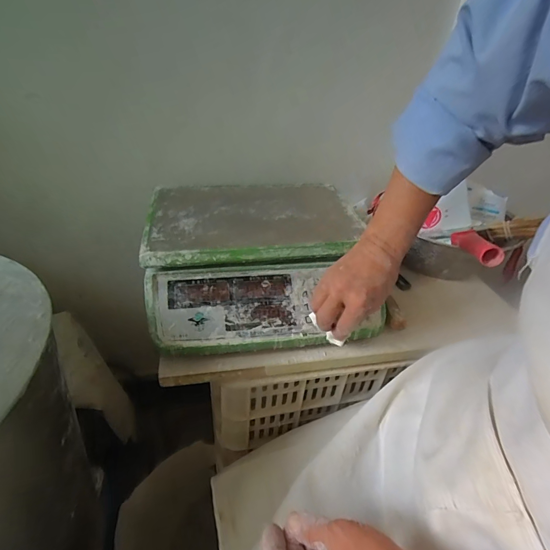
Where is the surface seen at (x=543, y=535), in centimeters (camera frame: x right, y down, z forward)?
(17.1, 16.6, 21.8)

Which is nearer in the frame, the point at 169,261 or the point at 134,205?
the point at 169,261

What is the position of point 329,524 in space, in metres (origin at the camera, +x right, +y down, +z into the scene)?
(0.040, 0.183, 0.251)

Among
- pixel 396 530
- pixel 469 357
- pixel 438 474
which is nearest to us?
pixel 438 474

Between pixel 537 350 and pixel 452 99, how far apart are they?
251 mm

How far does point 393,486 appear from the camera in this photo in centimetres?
34.7

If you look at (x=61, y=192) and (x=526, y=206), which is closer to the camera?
(x=61, y=192)

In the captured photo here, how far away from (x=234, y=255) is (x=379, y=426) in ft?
0.89

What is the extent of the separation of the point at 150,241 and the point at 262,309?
0.17 m

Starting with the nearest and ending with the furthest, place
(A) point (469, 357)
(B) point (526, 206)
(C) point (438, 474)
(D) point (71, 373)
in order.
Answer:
(C) point (438, 474) < (A) point (469, 357) < (D) point (71, 373) < (B) point (526, 206)

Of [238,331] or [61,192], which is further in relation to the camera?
[61,192]

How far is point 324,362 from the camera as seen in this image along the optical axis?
450 millimetres

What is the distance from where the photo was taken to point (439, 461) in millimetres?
293

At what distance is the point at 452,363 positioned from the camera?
397mm

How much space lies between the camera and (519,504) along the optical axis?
23.3 centimetres

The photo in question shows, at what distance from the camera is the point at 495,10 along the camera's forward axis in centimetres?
28.0

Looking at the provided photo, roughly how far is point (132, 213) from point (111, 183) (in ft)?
0.28

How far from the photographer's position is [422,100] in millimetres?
352

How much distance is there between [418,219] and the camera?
1.242 ft

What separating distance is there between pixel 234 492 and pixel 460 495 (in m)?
0.30

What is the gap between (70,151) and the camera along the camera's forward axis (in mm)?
556

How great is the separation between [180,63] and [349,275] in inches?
13.94

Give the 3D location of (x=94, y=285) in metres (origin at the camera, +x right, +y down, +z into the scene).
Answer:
(-0.408, 0.023, 0.773)
